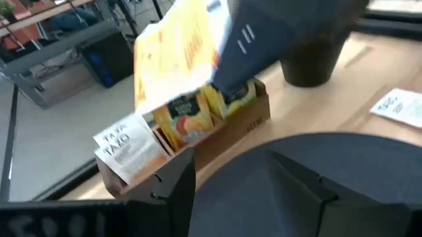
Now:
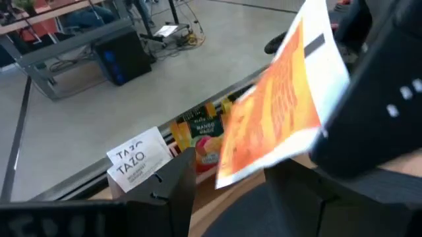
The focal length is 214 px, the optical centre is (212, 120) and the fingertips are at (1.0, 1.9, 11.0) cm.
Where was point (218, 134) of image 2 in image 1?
[195, 113]
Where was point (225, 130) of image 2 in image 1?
[201, 109]
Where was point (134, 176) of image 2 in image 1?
[121, 157]
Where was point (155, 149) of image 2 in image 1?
[140, 133]
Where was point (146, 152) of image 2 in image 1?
[131, 135]
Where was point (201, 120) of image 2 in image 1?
[178, 101]
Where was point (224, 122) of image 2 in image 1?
[200, 102]
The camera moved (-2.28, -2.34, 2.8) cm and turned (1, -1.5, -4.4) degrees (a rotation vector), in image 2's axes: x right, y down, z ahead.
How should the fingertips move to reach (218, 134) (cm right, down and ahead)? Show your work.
Same point in image 1: (195, 113)
Lens distortion: small
Without the rotation = (195, 113) rotated by (-1, 1.5, 4.4) degrees = (201, 116)
Shift in y = 116 − 134 = -18 px
Pixels from centre = 116 − 120 = -4 px
Depth = (focal length × move down − pixels from centre × move ahead) / shift = (214 × (-2.34) − (-4) × 2.8) / (-18) = (-500.76 − (-11.2)) / (-18) = -489.56 / (-18) = 27.2 cm
Right of the camera = (x − centre x) × depth / focal length = (218 − 212) × 27.2 / 214 = 0.8 cm
Down from the camera = (y − centre y) × depth / focal length = (134 − 120) × 27.2 / 214 = 1.8 cm
Offset = (right, down, depth) − fingertips = (0.8, 1.8, 27.2) − (1.0, 1.9, 11.0) = (-0.2, -0.1, 16.2) cm
Between the fingers? no
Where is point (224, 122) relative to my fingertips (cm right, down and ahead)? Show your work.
Same point in image 1: (200, 102)
Lens distortion: small
Without the rotation = (200, 102) rotated by (-1, 1.5, 4.4) degrees = (207, 105)
Shift in x = 207 − 224 = -17 px
Pixels from centre = 207 − 212 = -5 px
Depth = (focal length × move right − pixels from centre × move ahead) / shift = (214 × (-2.28) − (-5) × 2.8) / (-17) = (-487.92 − (-14)) / (-17) = -473.92 / (-17) = 27.9 cm
Right of the camera = (x − centre x) × depth / focal length = (224 − 212) × 27.9 / 214 = 1.6 cm
Down from the camera = (y − centre y) × depth / focal length = (122 − 120) × 27.9 / 214 = 0.3 cm
Offset = (right, down, depth) − fingertips = (1.6, 0.3, 27.9) − (1.0, 1.9, 11.0) = (0.6, -1.6, 16.9) cm
Between the fingers? no
